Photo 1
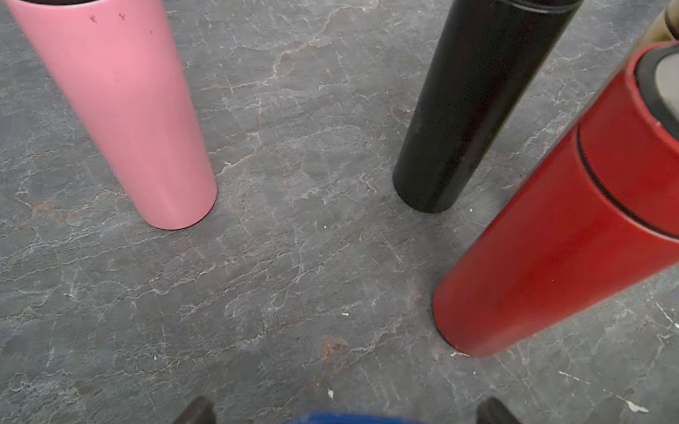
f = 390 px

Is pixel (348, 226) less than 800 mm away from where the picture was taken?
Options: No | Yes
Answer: Yes
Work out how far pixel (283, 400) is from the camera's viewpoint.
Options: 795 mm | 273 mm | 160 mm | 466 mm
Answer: 273 mm
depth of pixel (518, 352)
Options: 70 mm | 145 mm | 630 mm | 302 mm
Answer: 302 mm
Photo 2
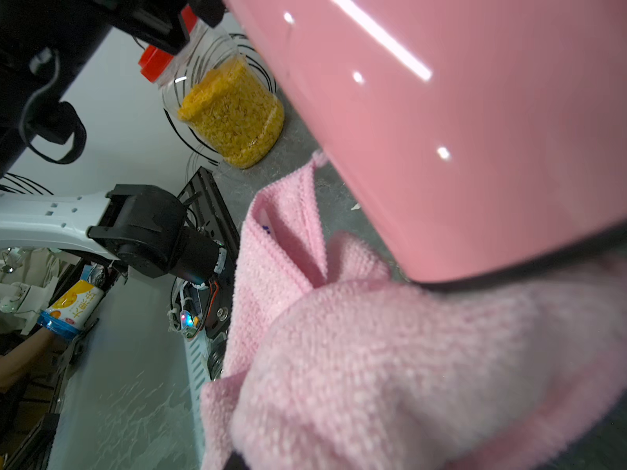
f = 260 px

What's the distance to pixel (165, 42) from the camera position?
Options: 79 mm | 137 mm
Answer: 137 mm
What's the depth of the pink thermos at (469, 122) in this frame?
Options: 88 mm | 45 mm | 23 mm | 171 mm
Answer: 45 mm
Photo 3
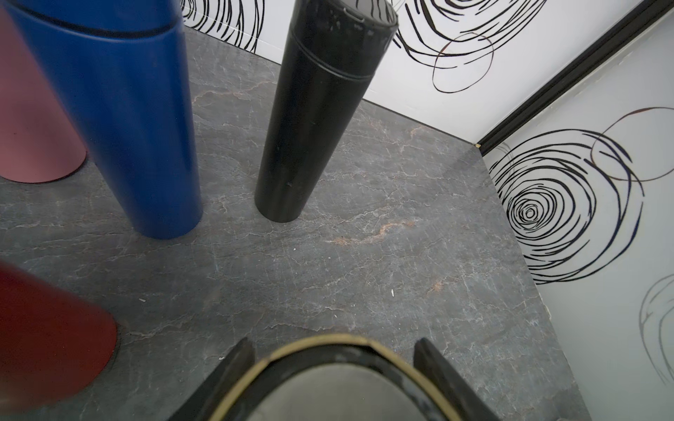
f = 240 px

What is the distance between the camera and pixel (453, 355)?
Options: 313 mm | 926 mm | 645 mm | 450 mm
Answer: 313 mm
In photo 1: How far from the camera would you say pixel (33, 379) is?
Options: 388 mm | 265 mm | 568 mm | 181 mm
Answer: 265 mm
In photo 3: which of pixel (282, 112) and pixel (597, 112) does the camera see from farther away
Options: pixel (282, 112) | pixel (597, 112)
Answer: pixel (597, 112)
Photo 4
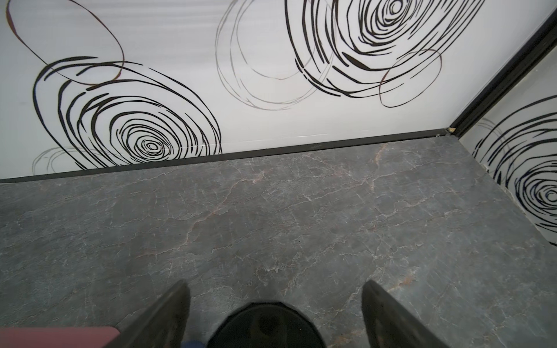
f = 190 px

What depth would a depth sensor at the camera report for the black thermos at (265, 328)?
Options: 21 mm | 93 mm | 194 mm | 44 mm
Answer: 93 mm
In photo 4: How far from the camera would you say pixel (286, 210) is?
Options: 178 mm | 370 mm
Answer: 370 mm
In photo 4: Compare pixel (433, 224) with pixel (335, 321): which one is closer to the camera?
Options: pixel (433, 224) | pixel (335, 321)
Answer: pixel (335, 321)
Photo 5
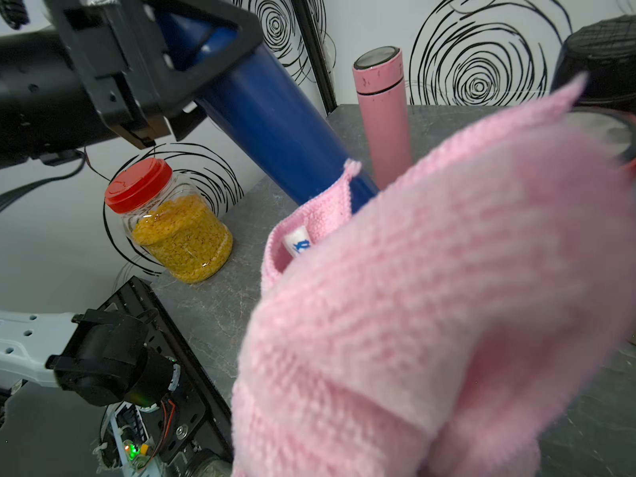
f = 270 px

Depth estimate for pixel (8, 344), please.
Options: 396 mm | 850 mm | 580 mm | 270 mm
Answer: 270 mm
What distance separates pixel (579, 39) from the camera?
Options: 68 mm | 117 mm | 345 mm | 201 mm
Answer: 201 mm
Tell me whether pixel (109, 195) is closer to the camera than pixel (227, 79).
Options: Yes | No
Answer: No
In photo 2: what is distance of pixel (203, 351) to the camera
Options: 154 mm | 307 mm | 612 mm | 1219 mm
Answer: 307 mm
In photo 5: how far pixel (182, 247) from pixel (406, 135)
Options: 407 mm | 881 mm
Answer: 407 mm
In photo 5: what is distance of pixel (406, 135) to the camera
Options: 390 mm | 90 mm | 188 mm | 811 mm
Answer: 390 mm
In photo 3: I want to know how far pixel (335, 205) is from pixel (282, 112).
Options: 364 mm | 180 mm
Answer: 180 mm
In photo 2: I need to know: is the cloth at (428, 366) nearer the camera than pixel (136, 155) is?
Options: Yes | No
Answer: Yes
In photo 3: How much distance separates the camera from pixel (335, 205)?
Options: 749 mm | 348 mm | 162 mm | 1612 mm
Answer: 348 mm
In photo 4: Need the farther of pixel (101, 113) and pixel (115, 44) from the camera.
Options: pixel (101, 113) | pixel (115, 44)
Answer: pixel (101, 113)
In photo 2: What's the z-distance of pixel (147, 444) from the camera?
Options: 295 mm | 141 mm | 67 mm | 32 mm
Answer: 295 mm
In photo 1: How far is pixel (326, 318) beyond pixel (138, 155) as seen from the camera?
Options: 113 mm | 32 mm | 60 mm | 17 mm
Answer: 60 mm
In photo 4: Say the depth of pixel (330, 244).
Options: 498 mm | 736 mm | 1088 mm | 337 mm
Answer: 337 mm
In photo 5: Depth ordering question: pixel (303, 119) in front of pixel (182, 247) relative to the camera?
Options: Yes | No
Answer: Yes
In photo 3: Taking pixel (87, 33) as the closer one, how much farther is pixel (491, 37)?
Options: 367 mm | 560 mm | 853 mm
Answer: 367 mm
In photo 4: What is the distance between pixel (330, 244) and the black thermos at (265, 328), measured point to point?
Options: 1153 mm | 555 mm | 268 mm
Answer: 268 mm
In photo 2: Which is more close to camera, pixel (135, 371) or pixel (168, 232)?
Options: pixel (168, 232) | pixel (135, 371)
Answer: pixel (168, 232)
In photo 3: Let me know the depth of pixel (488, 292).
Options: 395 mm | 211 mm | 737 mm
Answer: 395 mm
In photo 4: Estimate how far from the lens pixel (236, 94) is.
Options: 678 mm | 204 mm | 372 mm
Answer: 372 mm
